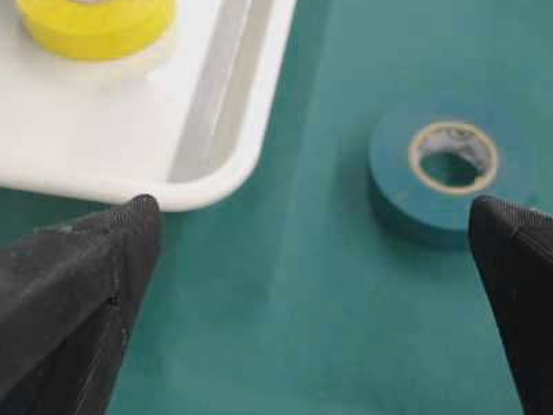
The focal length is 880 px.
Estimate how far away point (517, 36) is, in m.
0.44
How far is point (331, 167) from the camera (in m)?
0.39
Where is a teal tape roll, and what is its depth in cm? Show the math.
Position in the image: (425, 204)
Endpoints: (370, 172), (534, 172)
Span in pixels = 534 - 370 = 164 px
Real span ~ 6.9 cm
Depth = focal length * real span / span in pixels = 880 * 6.9 / 164 = 37.0 cm
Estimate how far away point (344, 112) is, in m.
0.41
